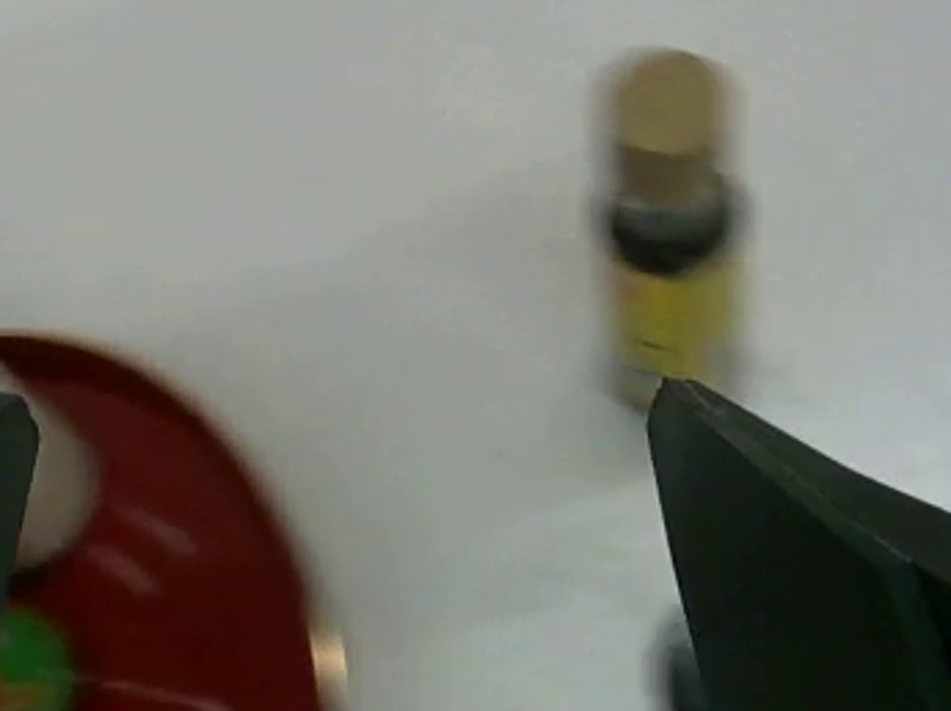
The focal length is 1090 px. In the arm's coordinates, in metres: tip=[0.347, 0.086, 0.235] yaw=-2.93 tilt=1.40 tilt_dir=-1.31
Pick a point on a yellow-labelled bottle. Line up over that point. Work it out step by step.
Yellow-labelled bottle: at (673, 230)
Going straight down, the gripper lands at: (560, 674)
Error right in the image ~ 0.051 m
Error up in the image ~ 0.078 m
Image right, in the arm's axes = (cos(yaw), sin(yaw)) = (cos(-2.93), sin(-2.93)) = (-0.978, -0.210)
Image up, in the arm's axes = (-sin(yaw), cos(yaw)) = (0.210, -0.978)
Move = error right * image right + error up * image up = 0.051 * (-0.978, -0.210) + 0.078 * (0.210, -0.978) = (-0.033, -0.087) m
New position = tip + move = (0.347, 0.086) + (-0.033, -0.087) = (0.314, -0.001) m
Length of the move = sqrt((-0.033)**2 + (-0.087)**2) = 0.093 m
Lined up to begin with (within 0.02 m)? 0.093 >= 0.02, so no
